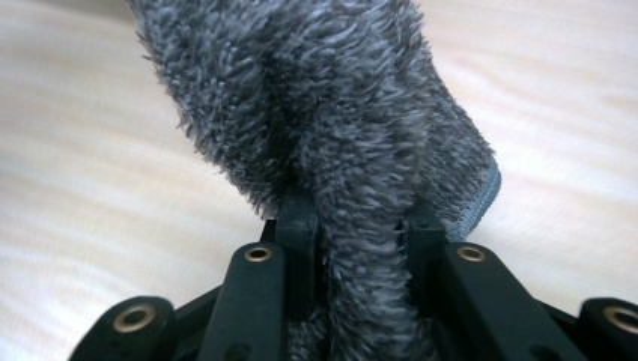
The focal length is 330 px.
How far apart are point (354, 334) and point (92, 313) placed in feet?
0.430

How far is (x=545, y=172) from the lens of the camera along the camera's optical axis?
0.170 meters

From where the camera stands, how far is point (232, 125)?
0.076 metres

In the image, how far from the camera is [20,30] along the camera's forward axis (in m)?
0.225

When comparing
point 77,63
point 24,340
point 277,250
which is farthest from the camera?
point 77,63

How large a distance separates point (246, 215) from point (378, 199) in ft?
0.330

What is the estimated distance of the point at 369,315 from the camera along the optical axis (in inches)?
2.90

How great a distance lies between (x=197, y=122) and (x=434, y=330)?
0.072 m

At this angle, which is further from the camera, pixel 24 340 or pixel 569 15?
pixel 569 15

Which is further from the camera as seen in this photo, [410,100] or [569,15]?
[569,15]

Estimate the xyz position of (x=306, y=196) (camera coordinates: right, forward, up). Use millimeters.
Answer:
(-3, 87, -4)

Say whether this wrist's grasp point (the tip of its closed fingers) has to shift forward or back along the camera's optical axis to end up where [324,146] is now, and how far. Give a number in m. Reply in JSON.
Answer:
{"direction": "back", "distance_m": 0.033}

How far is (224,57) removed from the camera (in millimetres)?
68

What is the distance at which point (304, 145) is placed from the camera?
0.084m

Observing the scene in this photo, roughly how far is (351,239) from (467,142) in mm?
51

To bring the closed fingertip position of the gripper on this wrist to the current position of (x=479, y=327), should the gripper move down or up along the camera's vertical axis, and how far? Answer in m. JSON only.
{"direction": "down", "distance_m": 0.017}

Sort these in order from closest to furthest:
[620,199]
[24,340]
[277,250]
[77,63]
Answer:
[277,250] → [24,340] → [620,199] → [77,63]

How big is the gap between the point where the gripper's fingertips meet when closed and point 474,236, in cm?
8.2

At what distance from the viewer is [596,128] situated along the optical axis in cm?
18.1

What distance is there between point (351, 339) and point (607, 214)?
0.160 metres

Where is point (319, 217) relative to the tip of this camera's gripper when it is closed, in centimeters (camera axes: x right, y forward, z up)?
(-0.8, -3.2, -0.3)

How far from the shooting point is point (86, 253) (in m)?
0.156

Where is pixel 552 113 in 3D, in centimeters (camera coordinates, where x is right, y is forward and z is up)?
(13.4, 18.6, 3.8)

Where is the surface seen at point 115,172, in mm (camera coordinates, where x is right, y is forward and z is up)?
(-109, 175, 4)

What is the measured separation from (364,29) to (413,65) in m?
0.014

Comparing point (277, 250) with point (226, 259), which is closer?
point (277, 250)

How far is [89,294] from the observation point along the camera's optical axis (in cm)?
14.8
